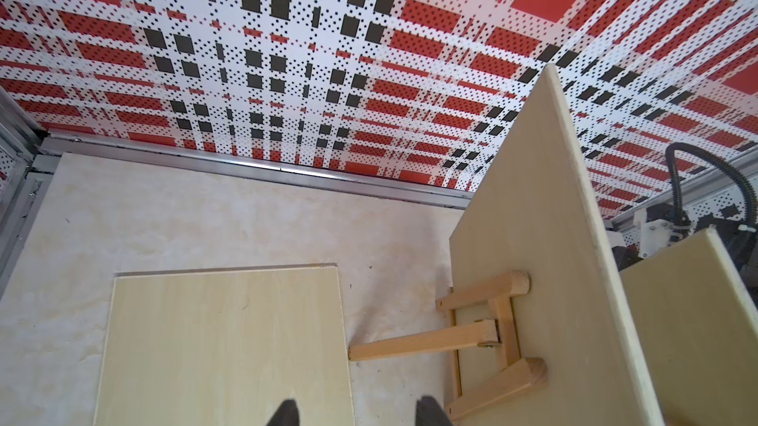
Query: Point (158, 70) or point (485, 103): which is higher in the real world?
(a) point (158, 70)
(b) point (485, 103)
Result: b
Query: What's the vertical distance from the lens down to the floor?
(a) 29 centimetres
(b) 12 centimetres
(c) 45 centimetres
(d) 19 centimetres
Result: c
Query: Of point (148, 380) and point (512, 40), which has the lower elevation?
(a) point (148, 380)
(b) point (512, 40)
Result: a
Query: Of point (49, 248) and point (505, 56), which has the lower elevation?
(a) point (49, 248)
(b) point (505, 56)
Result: a
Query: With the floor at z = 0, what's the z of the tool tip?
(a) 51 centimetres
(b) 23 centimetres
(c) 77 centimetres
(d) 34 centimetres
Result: d
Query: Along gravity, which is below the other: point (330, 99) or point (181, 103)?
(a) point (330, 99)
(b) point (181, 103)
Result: b
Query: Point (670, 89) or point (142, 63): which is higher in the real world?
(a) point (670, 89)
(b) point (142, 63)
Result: a
